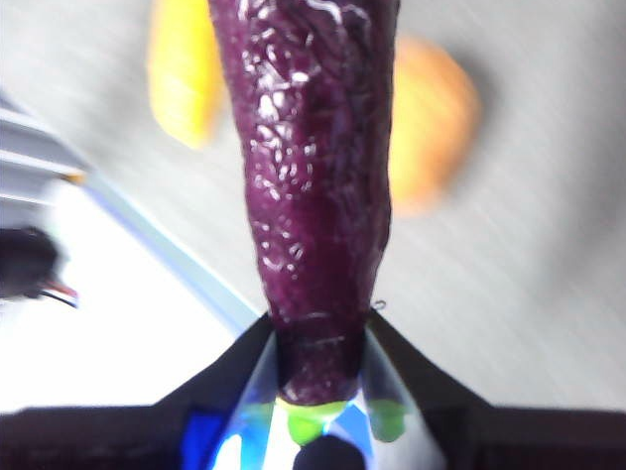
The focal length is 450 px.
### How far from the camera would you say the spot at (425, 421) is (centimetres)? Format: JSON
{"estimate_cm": 7}

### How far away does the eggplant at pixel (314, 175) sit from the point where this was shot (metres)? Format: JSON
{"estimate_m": 0.09}

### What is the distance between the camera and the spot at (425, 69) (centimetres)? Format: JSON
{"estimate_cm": 24}

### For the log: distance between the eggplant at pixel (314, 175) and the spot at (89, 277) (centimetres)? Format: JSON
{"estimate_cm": 41}

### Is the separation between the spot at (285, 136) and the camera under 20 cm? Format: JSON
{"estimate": true}

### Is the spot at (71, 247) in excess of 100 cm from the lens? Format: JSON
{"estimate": false}

